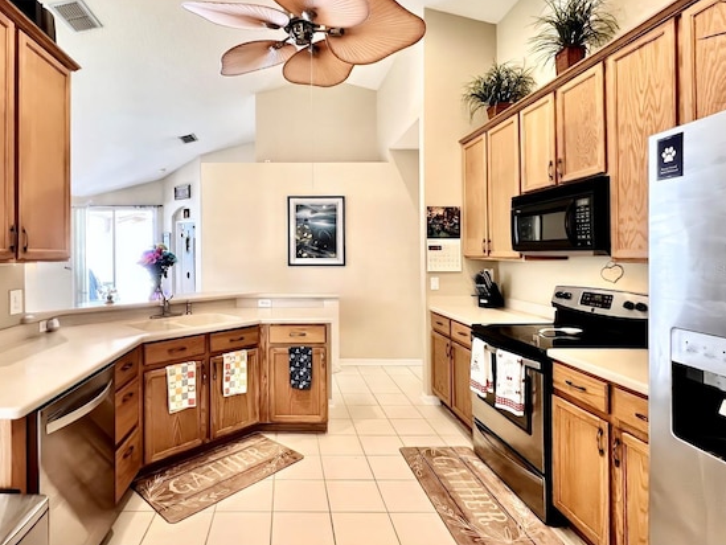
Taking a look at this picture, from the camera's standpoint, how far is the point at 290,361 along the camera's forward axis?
3428 millimetres

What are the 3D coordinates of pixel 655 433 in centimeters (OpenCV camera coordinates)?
(92, 51, 147)

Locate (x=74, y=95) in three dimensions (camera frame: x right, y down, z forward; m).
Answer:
(-3.11, -1.90, 4.71)

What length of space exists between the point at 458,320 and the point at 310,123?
13.5 ft

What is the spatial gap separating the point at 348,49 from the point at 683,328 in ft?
6.85

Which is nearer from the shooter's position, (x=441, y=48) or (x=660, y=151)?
(x=660, y=151)

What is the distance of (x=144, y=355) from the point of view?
8.72 feet

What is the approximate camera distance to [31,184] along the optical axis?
6.58 feet

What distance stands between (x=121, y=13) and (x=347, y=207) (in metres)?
3.05

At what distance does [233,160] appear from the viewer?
8797 mm

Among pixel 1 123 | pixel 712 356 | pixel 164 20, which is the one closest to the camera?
pixel 712 356

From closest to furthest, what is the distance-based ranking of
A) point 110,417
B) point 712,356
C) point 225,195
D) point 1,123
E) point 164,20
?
1. point 712,356
2. point 1,123
3. point 110,417
4. point 164,20
5. point 225,195

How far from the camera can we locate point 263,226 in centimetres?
569

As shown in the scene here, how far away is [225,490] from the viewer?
263cm

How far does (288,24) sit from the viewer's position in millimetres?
2323

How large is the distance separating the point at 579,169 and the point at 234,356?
8.31ft

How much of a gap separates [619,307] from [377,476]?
5.68 feet

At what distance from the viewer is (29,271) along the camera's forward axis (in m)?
2.61

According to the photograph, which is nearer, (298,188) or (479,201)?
(479,201)

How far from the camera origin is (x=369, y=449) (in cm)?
327

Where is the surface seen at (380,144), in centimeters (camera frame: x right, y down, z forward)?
(23, -180, 635)

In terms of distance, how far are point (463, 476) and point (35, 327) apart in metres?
2.73

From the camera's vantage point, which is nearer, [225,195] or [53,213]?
[53,213]
